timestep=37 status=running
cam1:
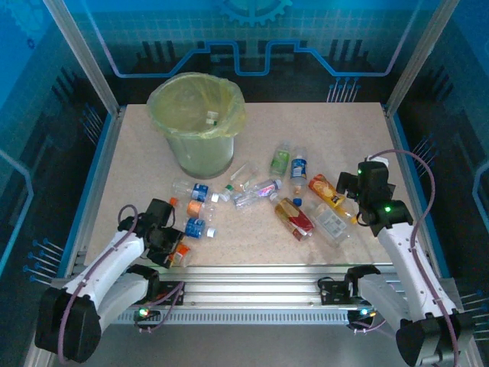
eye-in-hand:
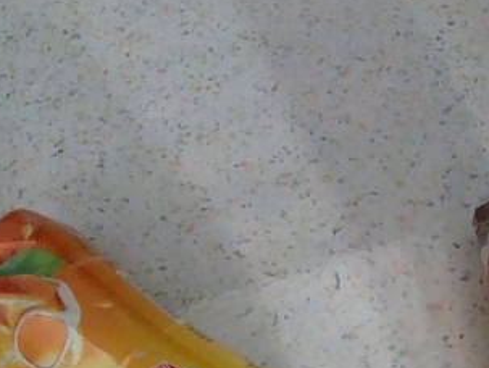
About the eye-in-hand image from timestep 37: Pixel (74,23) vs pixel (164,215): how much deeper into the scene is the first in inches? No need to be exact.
2 inches
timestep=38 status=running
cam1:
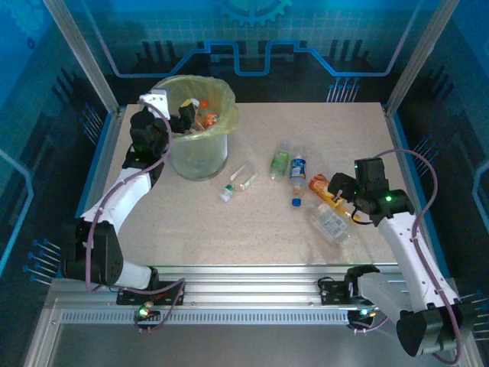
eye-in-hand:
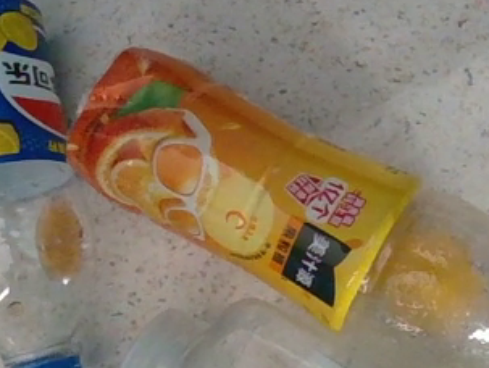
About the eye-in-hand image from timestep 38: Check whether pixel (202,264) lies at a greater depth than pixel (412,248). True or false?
true
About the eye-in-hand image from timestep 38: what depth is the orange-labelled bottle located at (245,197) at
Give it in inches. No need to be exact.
9 inches
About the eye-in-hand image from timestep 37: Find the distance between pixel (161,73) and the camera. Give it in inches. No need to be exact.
13 inches
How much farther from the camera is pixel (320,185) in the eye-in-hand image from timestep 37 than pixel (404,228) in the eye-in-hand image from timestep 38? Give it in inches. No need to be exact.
4 inches
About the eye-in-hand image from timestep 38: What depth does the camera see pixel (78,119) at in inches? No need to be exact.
10 inches
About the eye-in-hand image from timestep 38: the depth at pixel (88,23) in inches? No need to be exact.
12 inches
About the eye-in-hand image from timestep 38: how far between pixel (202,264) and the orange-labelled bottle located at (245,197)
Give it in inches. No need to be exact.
3 inches
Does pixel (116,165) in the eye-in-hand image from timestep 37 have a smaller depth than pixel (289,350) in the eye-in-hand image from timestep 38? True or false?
false
